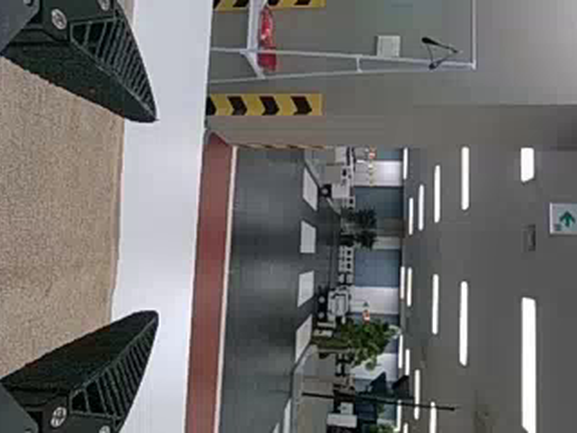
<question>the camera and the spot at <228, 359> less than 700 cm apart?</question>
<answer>Yes.</answer>
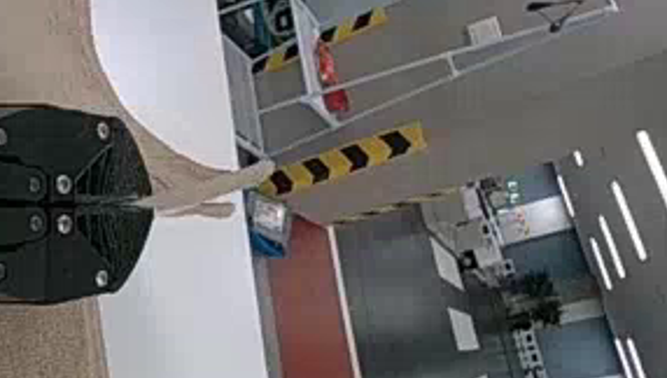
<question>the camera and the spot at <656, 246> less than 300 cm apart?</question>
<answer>No.</answer>
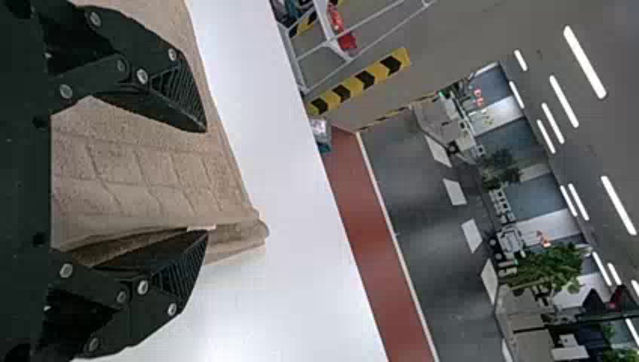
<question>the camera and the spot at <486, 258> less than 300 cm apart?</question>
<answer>No.</answer>
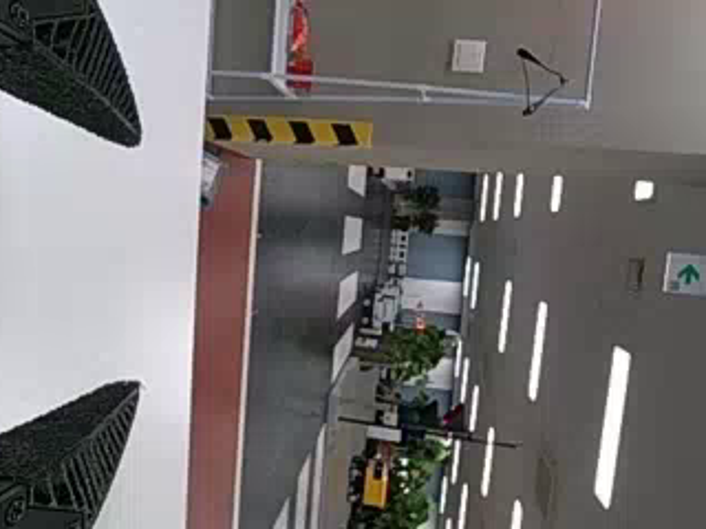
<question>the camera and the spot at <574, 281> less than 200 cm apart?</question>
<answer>No.</answer>
